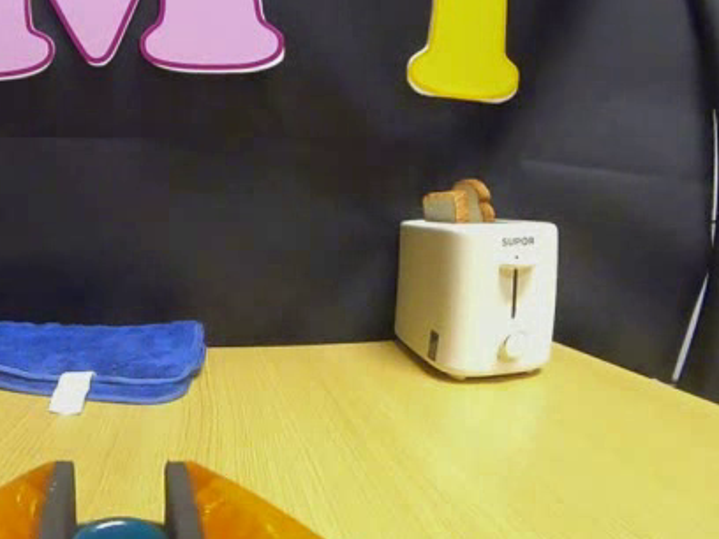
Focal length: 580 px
the depth at the surface at (268, 266) (mm)? 660 mm
So is the surface at (154, 478) further from the camera than 150 mm, would you say? (Y/N) Y
how far is it the surface at (355, 6) to the surface at (27, 145)
In mm, please. 420 mm
How far is it from the surface at (154, 478) over to the surface at (575, 252) (mm)? 605 mm
Distance of the surface at (27, 145) from the lens (mm)? 527 mm
Find the distance between the surface at (328, 25) and the surface at (217, 379). In mm, please. 452 mm
If I'm looking through this camera, how far away is the surface at (217, 379) (mm)? 559 mm
